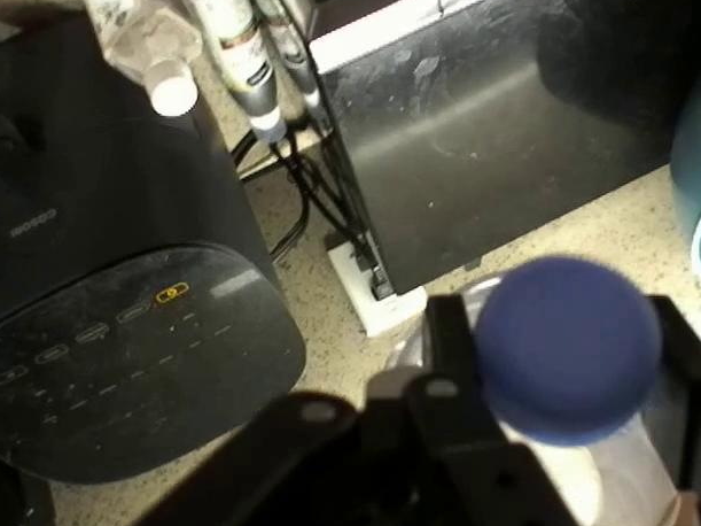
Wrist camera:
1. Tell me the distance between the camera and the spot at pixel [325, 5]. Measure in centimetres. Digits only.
52.7
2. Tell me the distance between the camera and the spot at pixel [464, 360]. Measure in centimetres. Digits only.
13.7
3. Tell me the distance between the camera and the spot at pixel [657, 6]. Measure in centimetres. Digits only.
61.5
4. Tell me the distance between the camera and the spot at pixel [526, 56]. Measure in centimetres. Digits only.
59.9
